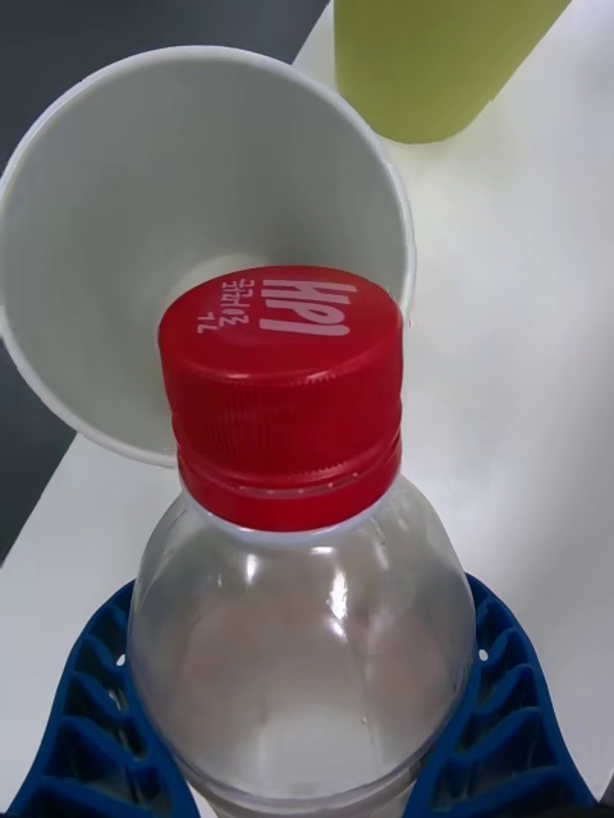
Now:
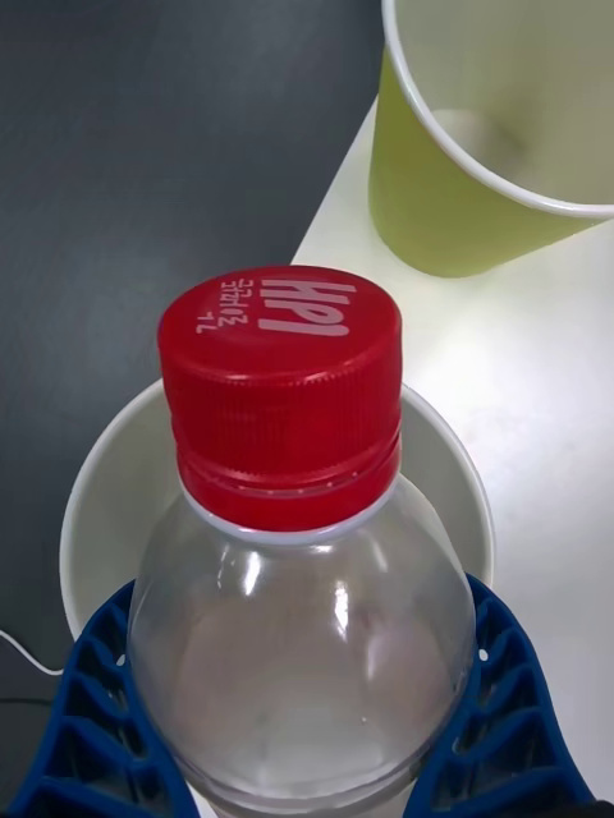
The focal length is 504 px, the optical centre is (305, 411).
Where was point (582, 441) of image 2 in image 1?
[535, 309]
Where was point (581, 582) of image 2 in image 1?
[531, 448]
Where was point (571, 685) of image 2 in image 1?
[519, 553]
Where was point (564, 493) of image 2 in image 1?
[516, 359]
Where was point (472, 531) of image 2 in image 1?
[393, 243]
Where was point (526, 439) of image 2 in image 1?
[480, 303]
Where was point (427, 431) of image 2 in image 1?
[352, 145]
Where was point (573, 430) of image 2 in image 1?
[526, 297]
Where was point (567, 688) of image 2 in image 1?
[515, 556]
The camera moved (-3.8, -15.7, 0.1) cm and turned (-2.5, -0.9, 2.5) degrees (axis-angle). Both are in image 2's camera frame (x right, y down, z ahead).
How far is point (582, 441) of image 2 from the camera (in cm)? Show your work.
In image 1: (535, 309)
Lens distortion: small
With the camera's turn undone = (535, 309) rotated by (2.5, 0.9, -2.5) degrees = (542, 275)
Parallax in y = 275 - 441 = -166 px
Pixels from centre = 275 - 411 = -136 px
Depth = (focal length * move down - pixels from centre * move ahead) / parallax = (504 * (-15.7) - (-136) * 0.1) / (-166) = (-7912.8 - (-13.6)) / (-166) = -7899.2 / (-166) = 47.6 cm
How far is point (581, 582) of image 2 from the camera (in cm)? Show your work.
In image 1: (531, 448)
Lens distortion: small
With the camera's turn undone = (531, 448) rotated by (2.5, 0.9, -2.5) degrees = (541, 416)
Parallax in y = 416 - 582 = -166 px
Pixels from centre = 416 - 411 = 5 px
Depth = (focal length * move down - pixels from centre * move ahead) / parallax = (504 * (-15.7) - 5 * 0.1) / (-166) = (-7912.8 - 0.5) / (-166) = -7913.3 / (-166) = 47.7 cm
